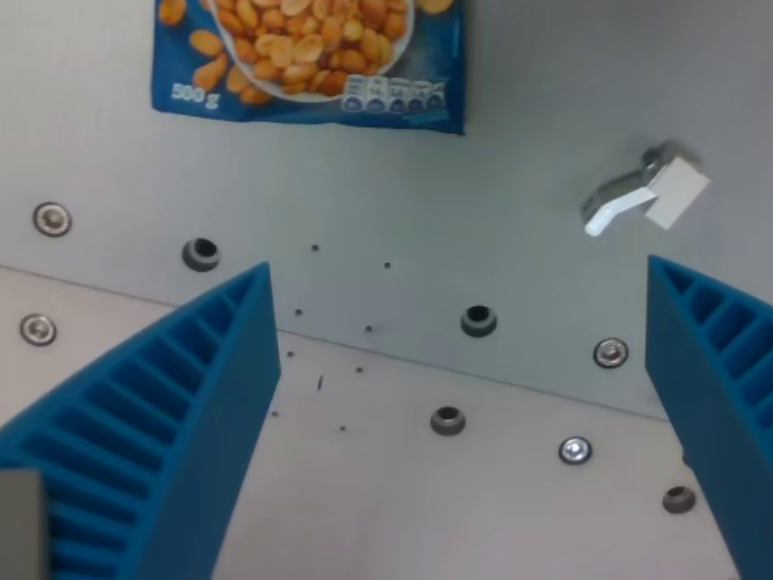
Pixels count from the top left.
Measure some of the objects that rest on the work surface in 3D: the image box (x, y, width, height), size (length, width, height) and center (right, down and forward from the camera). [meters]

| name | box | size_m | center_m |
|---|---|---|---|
| small metal latch | [582, 142, 129, 94] | [0.056, 0.029, 0.024] | [0.119, -0.044, 0.430] |

